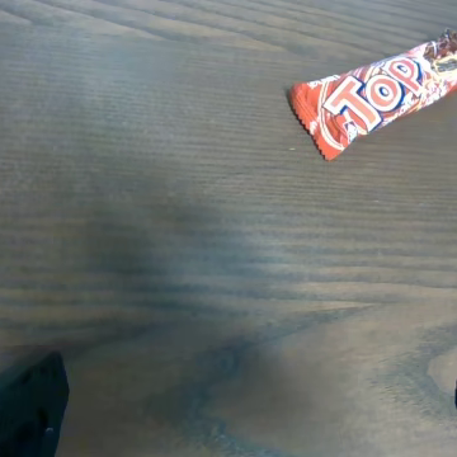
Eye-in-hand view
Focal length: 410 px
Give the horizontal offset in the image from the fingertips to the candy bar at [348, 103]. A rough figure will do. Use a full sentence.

For the fingers to line up with the candy bar, the hand should shift 5 centimeters right.

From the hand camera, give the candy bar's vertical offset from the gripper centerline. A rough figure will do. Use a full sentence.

From the hand camera's perspective, the candy bar is offset from the gripper centerline by 3 centimeters up.

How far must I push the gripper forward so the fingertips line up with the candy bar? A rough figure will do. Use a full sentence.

The gripper's remaining advance to be level with the candy bar is 19 centimeters.

